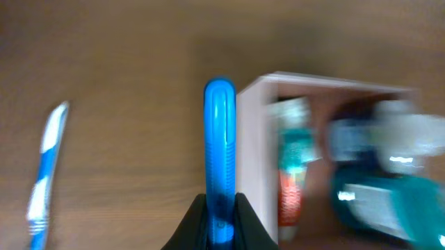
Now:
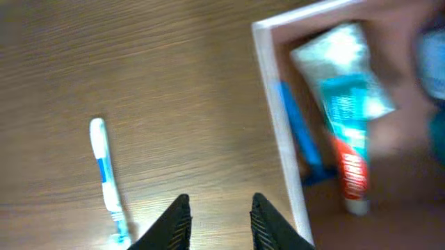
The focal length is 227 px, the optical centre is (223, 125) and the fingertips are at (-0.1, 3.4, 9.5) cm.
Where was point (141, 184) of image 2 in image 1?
[86, 190]
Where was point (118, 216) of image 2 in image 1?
[40, 225]
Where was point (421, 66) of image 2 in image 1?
[328, 139]
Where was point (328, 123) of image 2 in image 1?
[281, 161]
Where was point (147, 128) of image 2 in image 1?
[117, 132]
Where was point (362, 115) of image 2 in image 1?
[303, 159]
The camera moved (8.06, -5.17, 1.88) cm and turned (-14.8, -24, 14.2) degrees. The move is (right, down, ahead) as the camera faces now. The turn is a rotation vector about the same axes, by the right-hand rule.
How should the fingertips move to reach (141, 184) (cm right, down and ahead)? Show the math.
Same point in image 1: (86, 190)
Lens distortion: small
With the camera's turn undone = (86, 190) rotated by (14.8, 24, -14.2) degrees = (207, 141)
Parallax in x = 207 - 141 = 66 px
Pixels from centre = 207 - 223 = -16 px
Depth = (focal length · move right - pixels from centre · move ahead) / parallax = (227 · 8.06 - (-16) · 1.88) / 66 = (1829.62 - (-30.08)) / 66 = 1859.7 / 66 = 28.2 cm
Right of the camera = (x - centre x) · depth / focal length = (141 - 223) · 28.2 / 227 = -10.2 cm
Down from the camera = (y - centre y) · depth / focal length = (184 - 125) · 28.2 / 227 = 7.3 cm
Offset = (right, down, depth) - fingertips = (-10.2, 7.3, 28.2) - (-0.1, 3.4, 9.5) = (-10.1, 3.9, 18.7) cm
Between the fingers? no
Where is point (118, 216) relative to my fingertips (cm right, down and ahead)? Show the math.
Same point in image 1: (40, 225)
Lens distortion: small
With the camera's turn undone = (40, 225) rotated by (14.8, 24, -14.2) degrees = (185, 171)
Parallax in x = 185 - 118 = 67 px
Pixels from centre = 185 - 223 = -38 px
Depth = (focal length · move right - pixels from centre · move ahead) / parallax = (227 · 8.06 - (-38) · 1.88) / 67 = (1829.62 - (-71.44)) / 67 = 1901.06 / 67 = 28.4 cm
Right of the camera ≈ -13.3 cm
Down from the camera ≈ 11.5 cm
Offset = (right, down, depth) - fingertips = (-13.3, 11.5, 28.4) - (-0.1, 3.4, 9.5) = (-13.2, 8.1, 18.9) cm
Between the fingers? no
